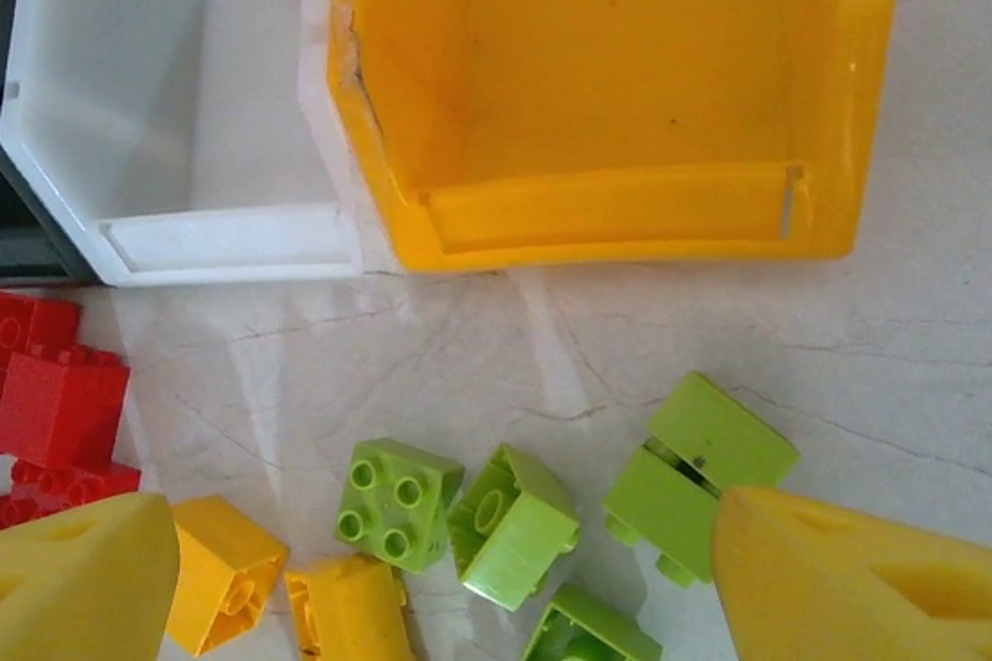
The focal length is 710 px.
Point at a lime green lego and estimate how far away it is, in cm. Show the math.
Location: (399, 491)
Endpoints: (384, 560), (412, 448)
Size in the image = √((412 - 384)² + (560 - 448)²) = 115 px
Physical size ≈ 3.4 cm
Distance from the camera = focal length × physical size / size in the image = 710 × 3.4 / 115 = 21.0 cm
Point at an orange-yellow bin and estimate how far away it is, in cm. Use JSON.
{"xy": [611, 35], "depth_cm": 22.8}
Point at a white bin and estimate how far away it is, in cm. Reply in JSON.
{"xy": [153, 124], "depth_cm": 27.3}
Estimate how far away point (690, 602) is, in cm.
19.8
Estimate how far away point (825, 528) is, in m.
0.076
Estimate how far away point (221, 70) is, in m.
0.292
